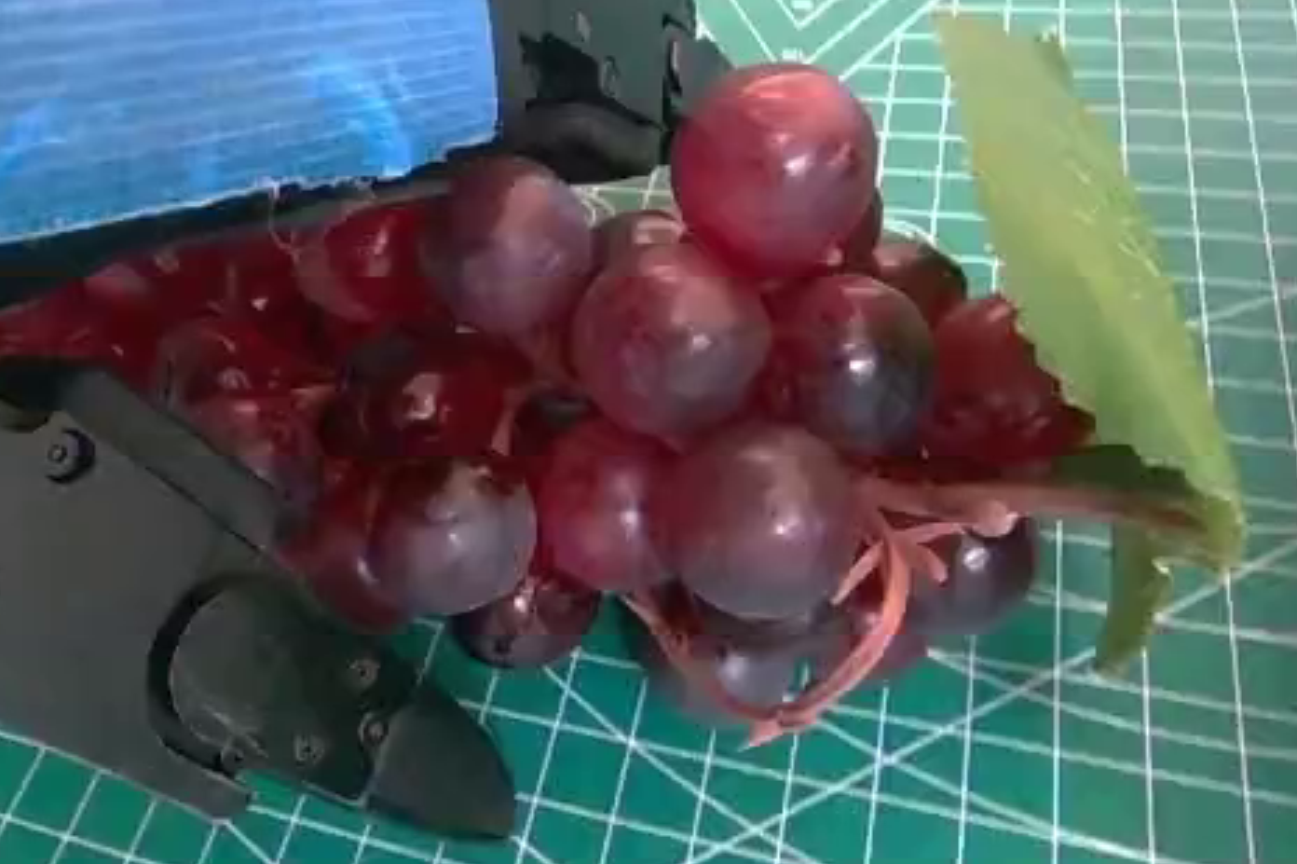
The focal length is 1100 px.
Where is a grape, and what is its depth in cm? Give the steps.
Position in the image: (697, 423)
Opposite edges: (592, 283), (745, 406)
Apparent size = √((745 - 592)² + (406 - 283)²) = 196 px
Physical size ≈ 1.9 cm
Depth = focal length · physical size / apparent size = 1100 · 1.9 / 196 = 10.7 cm
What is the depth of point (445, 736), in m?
0.114
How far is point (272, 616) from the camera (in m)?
0.093
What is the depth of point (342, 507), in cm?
11.3
